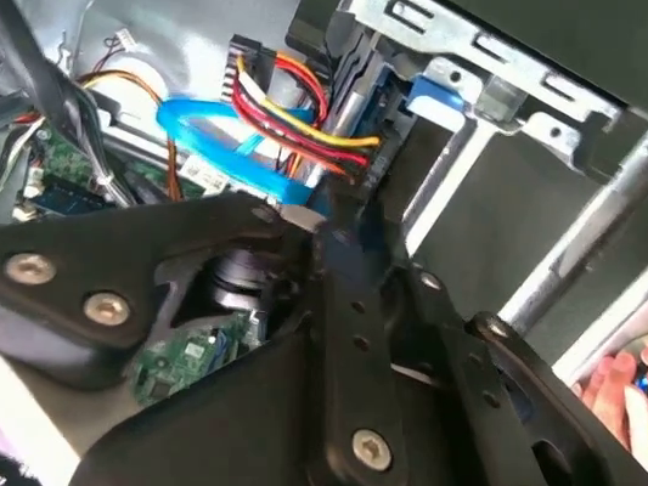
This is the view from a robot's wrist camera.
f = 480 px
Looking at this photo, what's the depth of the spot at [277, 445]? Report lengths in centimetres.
6.5 centimetres
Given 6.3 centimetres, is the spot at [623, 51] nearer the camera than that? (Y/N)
N
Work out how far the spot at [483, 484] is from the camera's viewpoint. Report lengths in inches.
2.6 inches
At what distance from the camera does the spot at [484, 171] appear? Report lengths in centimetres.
26.6 centimetres
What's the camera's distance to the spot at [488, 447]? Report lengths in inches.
2.8 inches
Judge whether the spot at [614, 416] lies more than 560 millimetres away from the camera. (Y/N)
N
